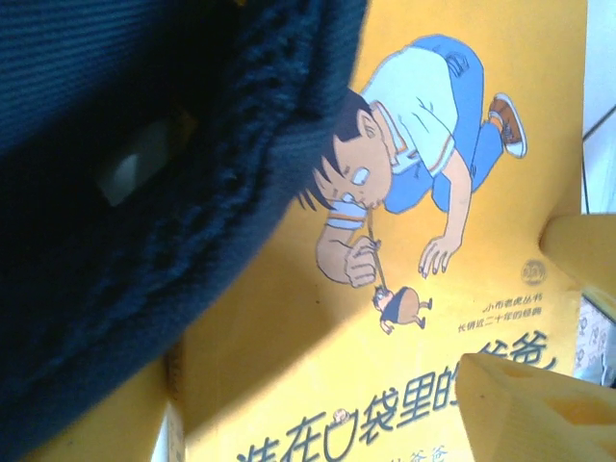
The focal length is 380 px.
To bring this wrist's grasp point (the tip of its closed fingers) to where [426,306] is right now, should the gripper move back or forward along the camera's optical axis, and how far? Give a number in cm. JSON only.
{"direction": "forward", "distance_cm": 3.0}

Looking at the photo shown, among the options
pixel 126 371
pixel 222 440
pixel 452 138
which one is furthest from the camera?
pixel 452 138

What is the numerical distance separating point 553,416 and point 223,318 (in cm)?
6.9

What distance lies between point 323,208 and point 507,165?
7.6cm

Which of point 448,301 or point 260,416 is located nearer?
point 260,416

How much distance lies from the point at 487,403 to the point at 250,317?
0.187ft

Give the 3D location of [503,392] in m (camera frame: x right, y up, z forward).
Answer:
(0.039, -0.032, 0.075)

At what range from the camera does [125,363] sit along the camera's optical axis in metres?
0.06

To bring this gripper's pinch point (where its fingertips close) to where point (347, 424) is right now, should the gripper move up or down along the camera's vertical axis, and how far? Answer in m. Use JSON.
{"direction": "down", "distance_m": 0.024}

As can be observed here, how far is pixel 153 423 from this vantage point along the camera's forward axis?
8.8 centimetres

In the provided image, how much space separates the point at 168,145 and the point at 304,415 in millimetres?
80

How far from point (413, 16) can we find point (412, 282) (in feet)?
0.26

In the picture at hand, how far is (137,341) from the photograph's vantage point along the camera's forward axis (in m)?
0.06

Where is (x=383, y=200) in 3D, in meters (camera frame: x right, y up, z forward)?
(0.023, 0.010, 0.111)

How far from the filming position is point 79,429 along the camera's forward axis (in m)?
0.06

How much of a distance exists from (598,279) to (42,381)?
0.499 ft

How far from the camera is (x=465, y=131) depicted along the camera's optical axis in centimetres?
12.2

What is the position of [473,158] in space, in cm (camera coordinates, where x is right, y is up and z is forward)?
(5.5, 2.5, 12.6)

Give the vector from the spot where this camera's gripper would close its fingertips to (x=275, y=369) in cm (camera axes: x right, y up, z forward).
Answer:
(-0.9, -0.2, 0.6)

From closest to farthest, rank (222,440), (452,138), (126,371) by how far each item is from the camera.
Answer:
(126,371), (222,440), (452,138)

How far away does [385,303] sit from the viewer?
0.12 meters

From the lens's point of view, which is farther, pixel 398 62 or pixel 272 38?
pixel 398 62

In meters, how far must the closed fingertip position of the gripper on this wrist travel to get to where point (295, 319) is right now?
0.01

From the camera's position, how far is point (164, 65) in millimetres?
76

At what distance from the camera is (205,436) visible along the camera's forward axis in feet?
0.31

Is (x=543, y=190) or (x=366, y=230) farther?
(x=543, y=190)

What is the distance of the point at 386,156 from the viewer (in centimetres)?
11.0
